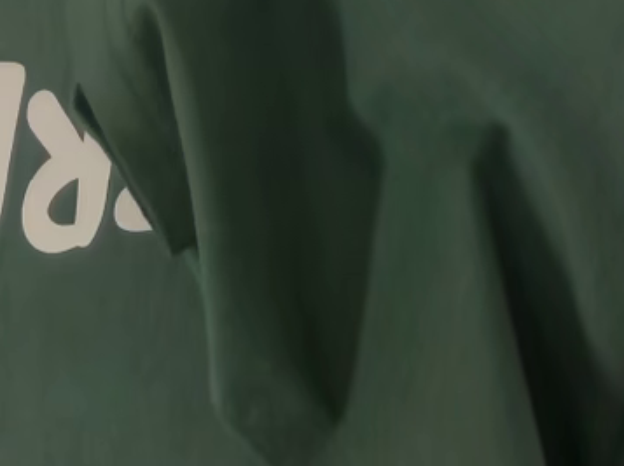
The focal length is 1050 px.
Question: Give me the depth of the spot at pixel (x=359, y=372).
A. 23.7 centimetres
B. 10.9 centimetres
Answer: A. 23.7 centimetres

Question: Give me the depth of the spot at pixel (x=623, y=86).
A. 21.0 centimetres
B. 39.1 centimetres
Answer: A. 21.0 centimetres

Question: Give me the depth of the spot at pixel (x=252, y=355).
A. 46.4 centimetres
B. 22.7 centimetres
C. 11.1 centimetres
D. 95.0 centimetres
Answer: B. 22.7 centimetres

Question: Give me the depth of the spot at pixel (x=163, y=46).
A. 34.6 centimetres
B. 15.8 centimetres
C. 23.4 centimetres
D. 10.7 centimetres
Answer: C. 23.4 centimetres

